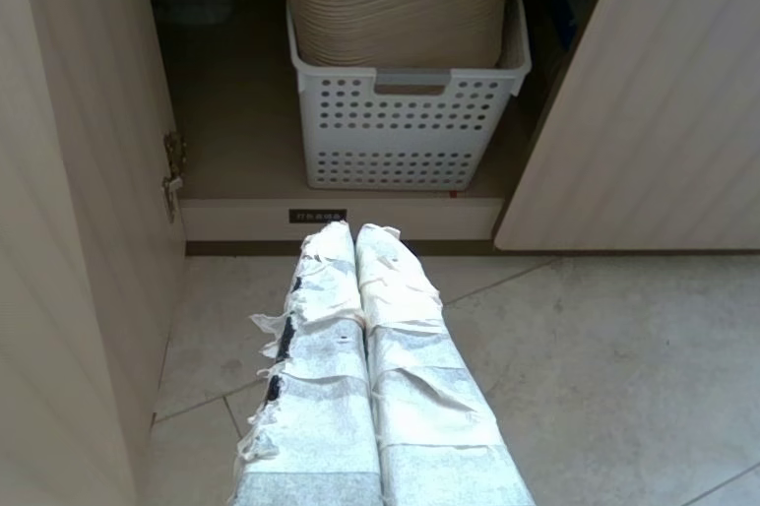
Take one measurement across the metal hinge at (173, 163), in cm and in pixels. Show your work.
Real span ≈ 10.7 cm
Opposite edges: (171, 222), (175, 131)
Span in pixels = √((175 - 171)² + (222 - 131)²) = 91 px
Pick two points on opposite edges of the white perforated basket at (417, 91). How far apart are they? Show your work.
Real span ≈ 24.6 cm
Opposite edges: (300, 107), (523, 77)
Span in pixels = √((523 - 300)² + (107 - 77)²) = 225 px
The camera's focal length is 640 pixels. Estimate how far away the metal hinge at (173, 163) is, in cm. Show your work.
Depth = focal length · real span / span in pixels = 640 · 10.7 / 91 = 75.3 cm
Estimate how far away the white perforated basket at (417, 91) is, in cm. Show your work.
Depth = focal length · real span / span in pixels = 640 · 24.6 / 225 = 70.0 cm
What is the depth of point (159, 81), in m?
0.688
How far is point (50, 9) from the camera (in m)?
0.392
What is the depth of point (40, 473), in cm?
40.2
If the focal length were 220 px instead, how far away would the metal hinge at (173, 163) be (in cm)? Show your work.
Depth = focal length · real span / span in pixels = 220 · 10.7 / 91 = 25.9 cm
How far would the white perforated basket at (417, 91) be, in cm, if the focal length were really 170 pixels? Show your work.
Depth = focal length · real span / span in pixels = 170 · 24.6 / 225 = 18.6 cm
